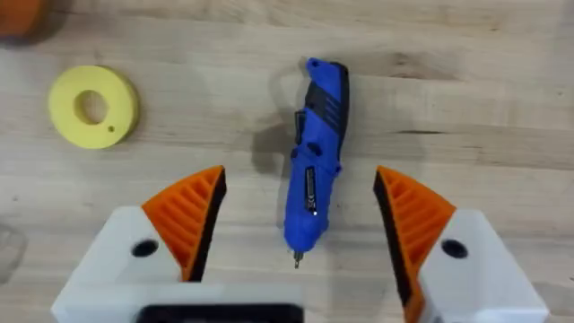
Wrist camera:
Q1. Determine the distance from the spot at pixel column 531, row 231 to the blue screwdriver at column 316, row 161.
A1. 282 millimeters.

Q2. Determine the distance from the yellow disc at column 92, row 105 to the spot at pixel column 491, row 173.
A2. 457 millimeters.

Q3. Determine the distance from the spot at pixel column 269, row 74 to the spot at pixel column 545, row 41.
A3. 301 millimeters.

Q4. Determine the distance from the spot at pixel column 248, row 275 to the spot at pixel column 190, row 35.
A4. 286 millimeters.

Q5. How far off is the blue screwdriver at column 316, row 161 from whoever took this picture?
A5. 334 millimeters.

